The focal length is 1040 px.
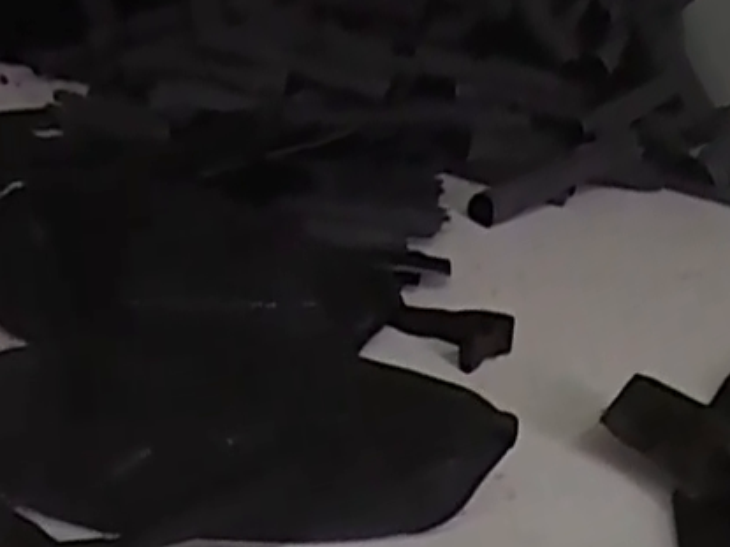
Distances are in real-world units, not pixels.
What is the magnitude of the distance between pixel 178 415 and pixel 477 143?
51.1 cm

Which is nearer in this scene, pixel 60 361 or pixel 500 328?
pixel 60 361

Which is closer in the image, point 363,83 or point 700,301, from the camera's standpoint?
point 700,301

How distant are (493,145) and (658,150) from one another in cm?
16.7

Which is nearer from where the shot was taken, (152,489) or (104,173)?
(152,489)

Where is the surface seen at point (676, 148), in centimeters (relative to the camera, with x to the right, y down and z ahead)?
(29.8, -12.0, 102.0)

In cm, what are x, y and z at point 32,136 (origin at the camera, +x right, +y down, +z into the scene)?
(-34.0, -14.0, 104.6)

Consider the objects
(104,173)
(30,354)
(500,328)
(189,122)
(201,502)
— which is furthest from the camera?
(189,122)

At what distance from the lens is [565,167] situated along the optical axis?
0.96 m

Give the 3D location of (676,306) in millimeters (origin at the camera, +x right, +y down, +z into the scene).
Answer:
(242, 26, 831)

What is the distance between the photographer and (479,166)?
951 millimetres

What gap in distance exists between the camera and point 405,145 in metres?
0.90

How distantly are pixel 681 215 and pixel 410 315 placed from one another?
0.35 meters

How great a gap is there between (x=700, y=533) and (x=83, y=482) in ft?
1.05

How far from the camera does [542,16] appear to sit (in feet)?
3.51

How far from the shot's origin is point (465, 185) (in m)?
0.92

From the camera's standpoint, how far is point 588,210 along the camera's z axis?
94.9 centimetres

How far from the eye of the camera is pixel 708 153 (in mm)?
1009

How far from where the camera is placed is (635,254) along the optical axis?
0.89 metres

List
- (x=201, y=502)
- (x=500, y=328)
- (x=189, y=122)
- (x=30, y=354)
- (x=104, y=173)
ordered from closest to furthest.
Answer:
(x=201, y=502) → (x=30, y=354) → (x=500, y=328) → (x=104, y=173) → (x=189, y=122)

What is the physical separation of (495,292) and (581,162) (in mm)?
240

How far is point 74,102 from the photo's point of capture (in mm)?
1078

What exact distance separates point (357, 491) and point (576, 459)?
6.92 inches
